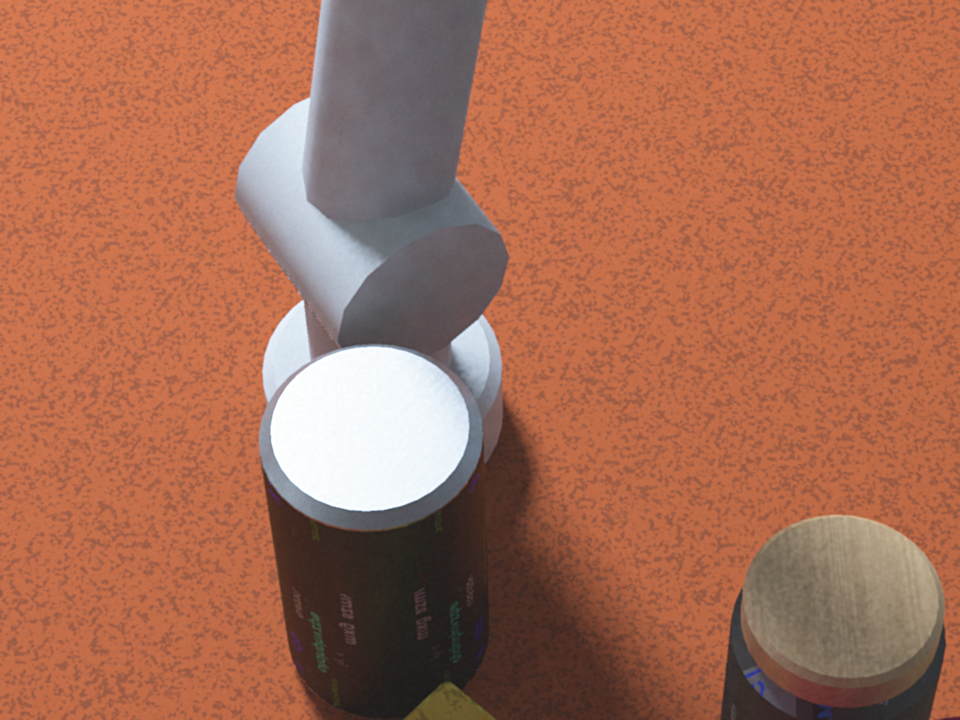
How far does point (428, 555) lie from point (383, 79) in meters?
0.140

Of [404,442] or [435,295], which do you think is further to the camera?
[435,295]

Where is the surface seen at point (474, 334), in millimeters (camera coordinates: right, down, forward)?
(-2, -9, 933)

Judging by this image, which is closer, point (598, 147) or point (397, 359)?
point (397, 359)

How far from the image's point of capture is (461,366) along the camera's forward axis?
92.5 centimetres

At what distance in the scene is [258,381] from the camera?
96.6cm

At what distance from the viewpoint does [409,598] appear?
2.703 feet

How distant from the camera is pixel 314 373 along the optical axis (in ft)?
2.683

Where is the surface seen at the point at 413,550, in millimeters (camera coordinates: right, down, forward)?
(-19, 56, 803)

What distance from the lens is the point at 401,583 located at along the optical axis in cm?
81.6

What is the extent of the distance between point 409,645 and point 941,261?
0.879 feet

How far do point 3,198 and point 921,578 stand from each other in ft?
1.346

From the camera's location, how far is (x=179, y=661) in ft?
2.956

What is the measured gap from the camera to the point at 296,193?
0.849 m

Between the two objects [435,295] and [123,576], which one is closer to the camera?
[435,295]

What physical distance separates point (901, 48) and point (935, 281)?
0.369ft

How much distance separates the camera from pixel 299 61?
1054 millimetres
